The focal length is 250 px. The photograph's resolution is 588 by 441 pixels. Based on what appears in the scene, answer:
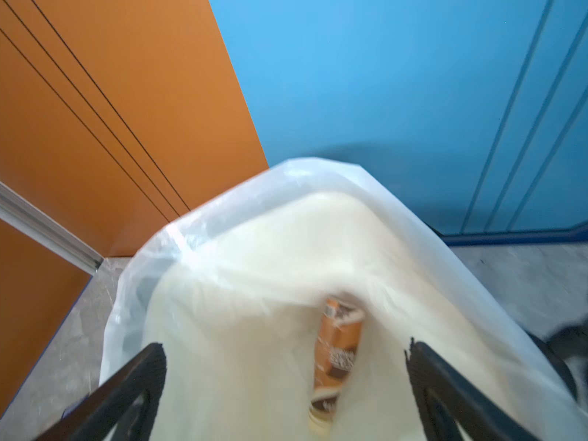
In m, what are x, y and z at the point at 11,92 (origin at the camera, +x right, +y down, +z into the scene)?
(-0.422, -0.179, 0.352)

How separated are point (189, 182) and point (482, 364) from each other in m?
0.46

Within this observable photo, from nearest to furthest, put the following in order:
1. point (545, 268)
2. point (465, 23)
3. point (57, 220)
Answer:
point (465, 23), point (545, 268), point (57, 220)

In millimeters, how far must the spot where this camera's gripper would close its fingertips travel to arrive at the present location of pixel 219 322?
216

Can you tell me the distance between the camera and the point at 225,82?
0.31 metres

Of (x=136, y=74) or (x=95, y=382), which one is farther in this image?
(x=95, y=382)

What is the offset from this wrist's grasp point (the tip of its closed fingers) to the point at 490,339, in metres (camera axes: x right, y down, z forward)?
(0.108, 0.011, 0.042)

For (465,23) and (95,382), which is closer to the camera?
(465,23)

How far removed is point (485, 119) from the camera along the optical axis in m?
0.32

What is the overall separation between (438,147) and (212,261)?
33.4 cm

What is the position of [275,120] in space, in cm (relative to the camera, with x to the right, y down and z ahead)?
(-2.7, -13.2, 34.7)

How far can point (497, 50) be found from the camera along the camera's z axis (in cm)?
26.3

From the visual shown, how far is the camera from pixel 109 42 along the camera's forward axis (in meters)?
0.29

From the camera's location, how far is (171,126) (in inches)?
14.55

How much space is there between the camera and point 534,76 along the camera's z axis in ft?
0.91

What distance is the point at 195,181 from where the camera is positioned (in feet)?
1.48

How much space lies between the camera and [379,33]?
0.26 metres

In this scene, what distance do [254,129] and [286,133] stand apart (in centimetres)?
4.7

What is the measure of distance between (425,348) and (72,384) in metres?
0.69

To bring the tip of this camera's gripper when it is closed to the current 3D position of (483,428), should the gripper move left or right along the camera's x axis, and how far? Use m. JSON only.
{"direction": "right", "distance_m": 0.049}

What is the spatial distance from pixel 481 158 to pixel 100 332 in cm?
79.3

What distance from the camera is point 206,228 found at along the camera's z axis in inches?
9.40

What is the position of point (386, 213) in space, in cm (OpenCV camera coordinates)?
(7.2, -0.5, 19.8)

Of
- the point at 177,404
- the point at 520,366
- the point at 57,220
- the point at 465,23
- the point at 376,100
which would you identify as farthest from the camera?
the point at 57,220

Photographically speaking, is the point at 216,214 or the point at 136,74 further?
the point at 136,74

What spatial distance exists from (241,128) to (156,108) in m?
0.12

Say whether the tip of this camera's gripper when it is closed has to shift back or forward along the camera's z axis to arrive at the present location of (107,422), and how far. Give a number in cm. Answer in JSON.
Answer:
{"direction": "back", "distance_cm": 2.9}
